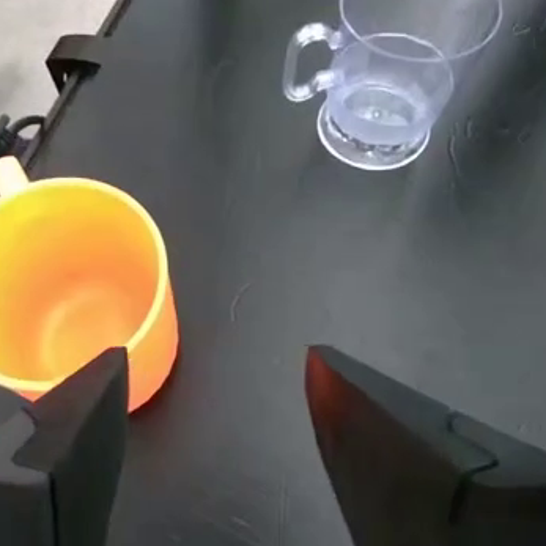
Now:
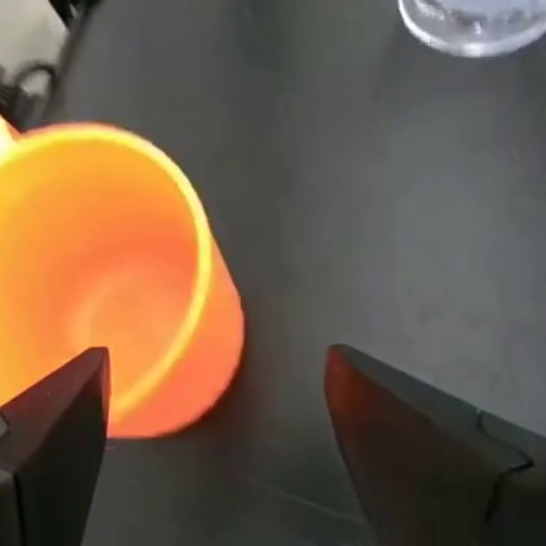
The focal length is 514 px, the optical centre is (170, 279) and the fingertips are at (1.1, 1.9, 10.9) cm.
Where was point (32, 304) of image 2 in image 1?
[18, 307]
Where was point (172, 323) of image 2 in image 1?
[124, 337]
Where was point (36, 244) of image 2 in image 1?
[30, 260]
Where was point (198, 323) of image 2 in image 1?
[144, 340]
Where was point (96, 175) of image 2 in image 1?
[87, 214]
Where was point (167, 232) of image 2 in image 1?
[131, 267]
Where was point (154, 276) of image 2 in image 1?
[113, 299]
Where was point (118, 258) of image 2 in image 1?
[89, 281]
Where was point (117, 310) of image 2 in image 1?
[78, 323]
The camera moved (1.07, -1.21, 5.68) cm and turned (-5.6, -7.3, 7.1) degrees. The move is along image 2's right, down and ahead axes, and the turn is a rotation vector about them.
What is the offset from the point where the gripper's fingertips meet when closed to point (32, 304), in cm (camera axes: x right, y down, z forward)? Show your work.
In image 1: (18, 307)
Lens distortion: small
With the camera's turn undone = (18, 307) rotated by (5.6, 7.3, -7.1) degrees = (88, 271)
Shift in x = 88 - 32 = 56 px
Pixels from centre = 88 - 170 = -82 px
Depth = (focal length · move right - pixels from centre · move ahead) / shift = (514 · 1.07 - (-82) · 5.68) / 56 = (549.98 - (-465.76)) / 56 = 1015.74 / 56 = 18.1 cm
Right of the camera = (x - centre x) · depth / focal length = (32 - 170) · 18.1 / 514 = -4.9 cm
Down from the camera = (y - centre y) · depth / focal length = (304 - 279) · 18.1 / 514 = 0.9 cm
From the fingertips = (right, down, depth) - fingertips = (-4.9, 0.9, 18.1) - (1.1, 1.9, 10.9) = (-6.0, -1.0, 7.2) cm
Is that point where the fingertips would close? no
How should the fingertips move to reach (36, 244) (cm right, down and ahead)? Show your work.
In image 1: (30, 260)
Lens distortion: small
With the camera's turn undone = (30, 260) rotated by (5.6, 7.3, -7.1) degrees = (93, 224)
Shift in x = 93 - 36 = 57 px
Pixels from centre = 93 - 170 = -77 px
Depth = (focal length · move right - pixels from centre · move ahead) / shift = (514 · 1.07 - (-77) · 5.68) / 57 = (549.98 - (-437.36)) / 57 = 987.34 / 57 = 17.3 cm
Right of the camera = (x - centre x) · depth / focal length = (36 - 170) · 17.3 / 514 = -4.5 cm
Down from the camera = (y - centre y) · depth / focal length = (244 - 279) · 17.3 / 514 = -1.2 cm
From the fingertips = (right, down, depth) - fingertips = (-4.5, -1.2, 17.3) - (1.1, 1.9, 10.9) = (-5.6, -3.1, 6.4) cm
Is that point where the fingertips would close? no
